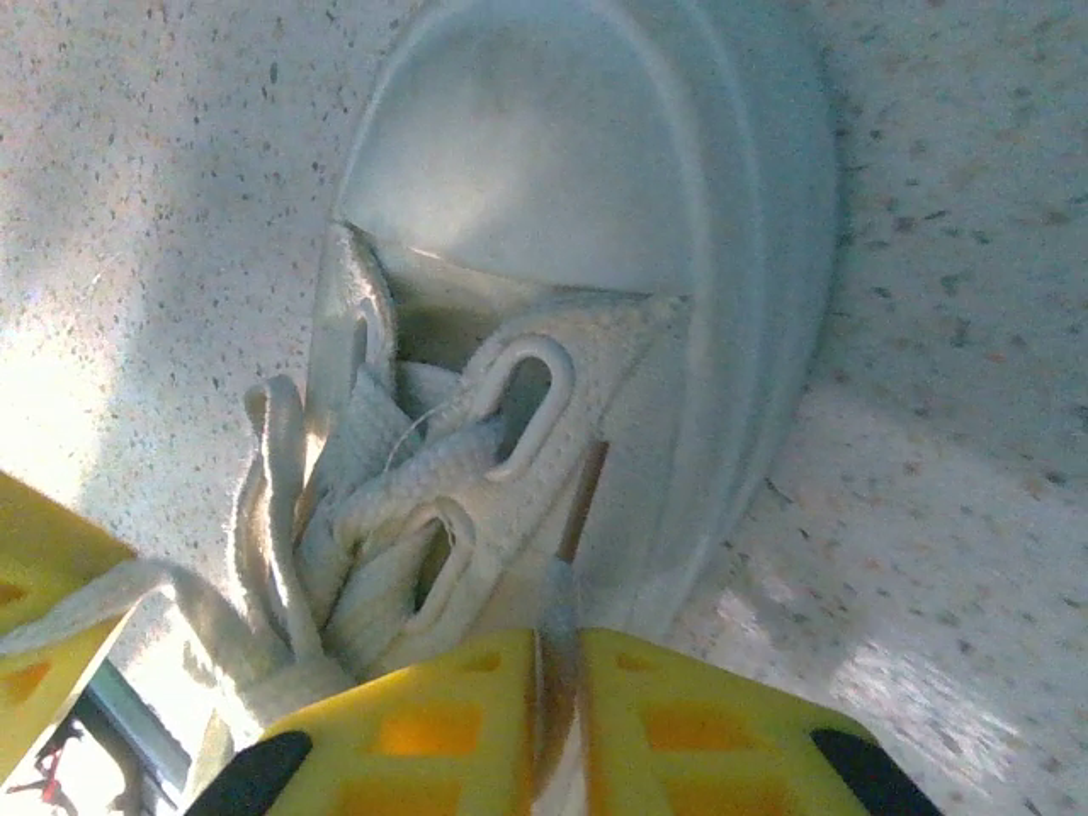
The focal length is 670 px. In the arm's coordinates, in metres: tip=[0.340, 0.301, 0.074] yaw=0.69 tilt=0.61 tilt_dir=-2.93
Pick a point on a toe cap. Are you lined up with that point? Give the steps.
Toe cap: at (578, 187)
Spot straight below the gripper: (563, 655)
Offset right in the image ≈ -0.001 m
Offset up in the image ≈ 0.065 m
Image right, in the arm's axes = (cos(yaw), sin(yaw)) = (cos(0.69), sin(0.69)) = (0.771, 0.637)
Image up, in the arm's axes = (-sin(yaw), cos(yaw)) = (-0.637, 0.771)
Move = offset right × image right + offset up × image up = -0.001 × (0.771, 0.637) + 0.065 × (-0.637, 0.771) = (-0.042, 0.049) m
Goal = tip + move = (0.340, 0.301) + (-0.042, 0.049) = (0.298, 0.350) m
Distance to move = √((-0.042)² + 0.049²) = 0.065 m
Lined up (within 0.02 m)? 0.065 ≥ 0.02, so no
